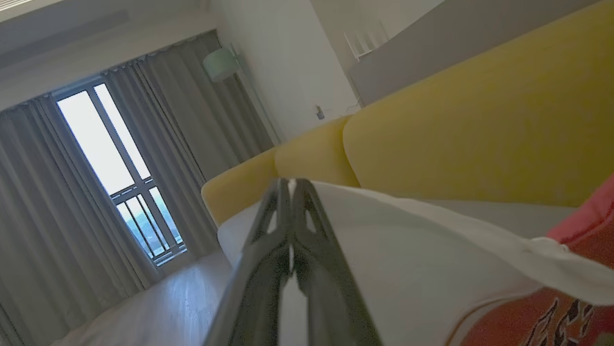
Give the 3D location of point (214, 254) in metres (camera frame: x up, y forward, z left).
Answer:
(-0.758, 3.139, 0.861)

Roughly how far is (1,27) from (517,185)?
10.650 ft

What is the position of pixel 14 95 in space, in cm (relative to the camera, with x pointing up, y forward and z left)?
(68.6, 278.3, 260.0)

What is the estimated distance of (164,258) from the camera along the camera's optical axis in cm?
330.4

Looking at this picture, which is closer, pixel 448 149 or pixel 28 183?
pixel 448 149

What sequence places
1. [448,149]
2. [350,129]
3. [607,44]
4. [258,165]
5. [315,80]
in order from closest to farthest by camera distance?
[607,44] < [448,149] < [350,129] < [315,80] < [258,165]

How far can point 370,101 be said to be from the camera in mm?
1757

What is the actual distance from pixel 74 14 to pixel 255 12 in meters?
1.498

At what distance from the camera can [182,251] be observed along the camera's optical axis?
333.8 centimetres

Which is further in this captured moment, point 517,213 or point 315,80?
point 315,80

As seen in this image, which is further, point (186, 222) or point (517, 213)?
point (186, 222)

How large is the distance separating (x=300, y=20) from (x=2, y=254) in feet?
10.468

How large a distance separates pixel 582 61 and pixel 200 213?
3.217 m

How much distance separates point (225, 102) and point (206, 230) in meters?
1.327

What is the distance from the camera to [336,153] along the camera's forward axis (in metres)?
1.625

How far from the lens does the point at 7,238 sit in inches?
109.97

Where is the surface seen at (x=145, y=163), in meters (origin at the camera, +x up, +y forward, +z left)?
(0.093, 3.230, 1.583)

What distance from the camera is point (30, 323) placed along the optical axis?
2798mm

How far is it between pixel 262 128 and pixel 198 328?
2.246 m

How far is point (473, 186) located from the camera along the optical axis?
0.949 metres

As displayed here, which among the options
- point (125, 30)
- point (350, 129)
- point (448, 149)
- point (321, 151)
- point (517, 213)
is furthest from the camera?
point (125, 30)

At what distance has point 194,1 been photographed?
10.518 feet

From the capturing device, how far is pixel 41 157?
9.597 feet
